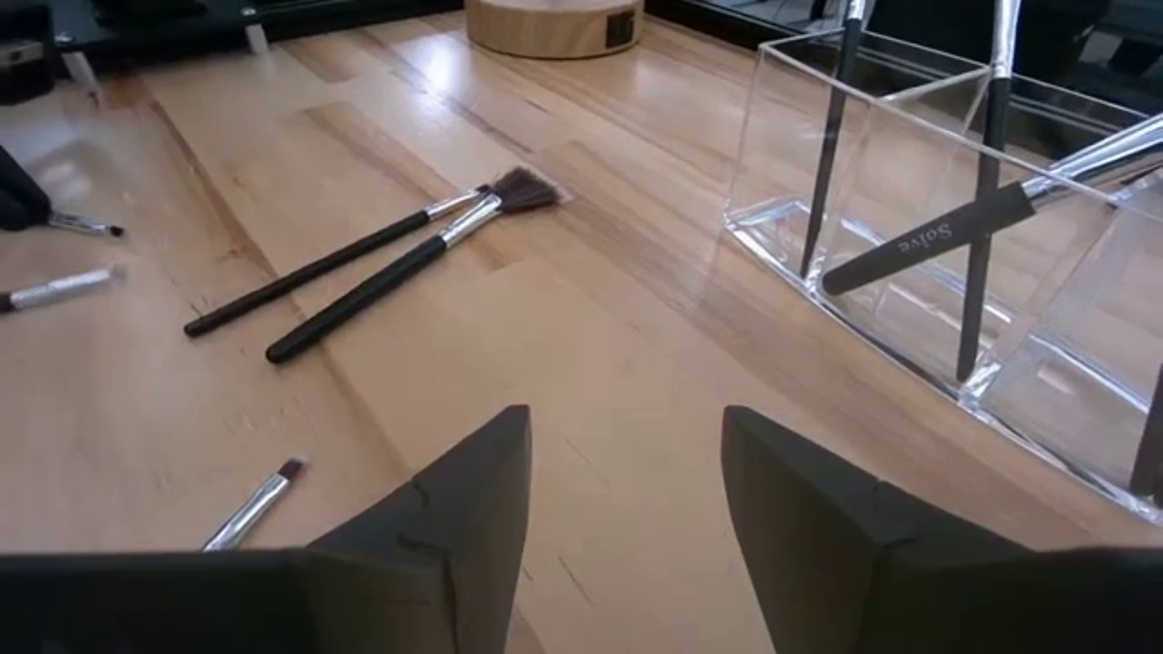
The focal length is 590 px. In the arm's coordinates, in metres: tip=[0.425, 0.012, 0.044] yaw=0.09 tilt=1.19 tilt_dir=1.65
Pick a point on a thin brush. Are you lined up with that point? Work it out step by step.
Thin brush: at (825, 171)
Where the gripper would land if lowered straight down: (616, 577)
Gap right in the image ≈ 0.079 m
Gap up in the image ≈ 0.125 m
Image right, in the arm's axes = (cos(yaw), sin(yaw)) = (cos(0.09), sin(0.09)) = (0.996, 0.090)
Image up, in the arm's axes = (-sin(yaw), cos(yaw)) = (-0.090, 0.996)
Move = gap right × image right + gap up × image up = 0.079 × (0.996, 0.090) + 0.125 × (-0.090, 0.996) = (0.067, 0.132) m
Goal = tip + move = (0.425, 0.012) + (0.067, 0.132) = (0.492, 0.144) m
Length of the move = √(0.067² + 0.132²) = 0.148 m
Lined up (within 0.02 m)? 0.148 ≥ 0.02, so no
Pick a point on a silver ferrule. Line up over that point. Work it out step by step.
Silver ferrule: at (486, 209)
Where the gripper would land if lowered straight down: (616, 577)
Gap right in the image ≈ -0.051 m
Gap up in the image ≈ 0.165 m
Image right, in the arm's axes = (cos(yaw), sin(yaw)) = (cos(0.09), sin(0.09)) = (0.996, 0.090)
Image up, in the arm's axes = (-sin(yaw), cos(yaw)) = (-0.090, 0.996)
Move = gap right × image right + gap up × image up = -0.051 × (0.996, 0.090) + 0.165 × (-0.090, 0.996) = (-0.066, 0.160) m
Goal = tip + move = (0.425, 0.012) + (-0.066, 0.160) = (0.359, 0.172) m
Length of the move = √((-0.066)² + 0.160²) = 0.173 m
Already lined up (within 0.02 m)? 0.173 ≥ 0.02, so no
